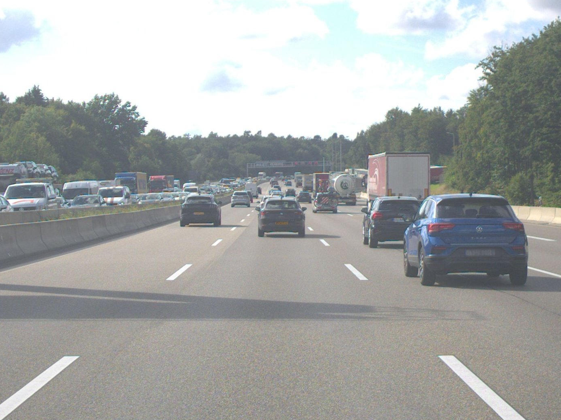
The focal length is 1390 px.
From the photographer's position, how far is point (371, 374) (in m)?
12.0

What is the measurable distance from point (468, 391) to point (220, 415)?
88.0 inches

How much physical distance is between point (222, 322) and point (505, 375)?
5682 mm

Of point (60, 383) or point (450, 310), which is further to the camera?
point (450, 310)

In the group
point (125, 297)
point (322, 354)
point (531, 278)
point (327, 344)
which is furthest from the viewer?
point (531, 278)

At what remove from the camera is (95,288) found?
74.7 feet

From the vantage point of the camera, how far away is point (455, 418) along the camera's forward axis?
9.61 m

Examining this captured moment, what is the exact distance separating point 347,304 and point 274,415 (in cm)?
976

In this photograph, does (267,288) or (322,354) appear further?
(267,288)

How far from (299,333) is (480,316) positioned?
10.3 ft

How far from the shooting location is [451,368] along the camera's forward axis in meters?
12.3

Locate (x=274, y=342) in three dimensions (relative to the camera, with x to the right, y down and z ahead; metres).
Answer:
(-0.06, 1.37, 14.52)

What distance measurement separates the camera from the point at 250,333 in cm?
1552

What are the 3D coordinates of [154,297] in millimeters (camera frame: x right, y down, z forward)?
(-1869, 1300, 20687)

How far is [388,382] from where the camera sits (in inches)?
450

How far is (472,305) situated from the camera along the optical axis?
19029mm

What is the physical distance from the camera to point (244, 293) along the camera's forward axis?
21466 millimetres

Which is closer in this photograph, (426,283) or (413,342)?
(413,342)

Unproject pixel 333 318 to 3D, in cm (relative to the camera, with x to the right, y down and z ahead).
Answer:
(65, 134, 1719)

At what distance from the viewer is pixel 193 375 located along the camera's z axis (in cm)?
1163

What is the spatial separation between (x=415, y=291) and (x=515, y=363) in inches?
377

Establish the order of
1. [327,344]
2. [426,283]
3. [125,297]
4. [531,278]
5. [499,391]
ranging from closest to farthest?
[499,391] < [327,344] < [125,297] < [531,278] < [426,283]

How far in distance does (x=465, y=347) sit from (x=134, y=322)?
4518 mm
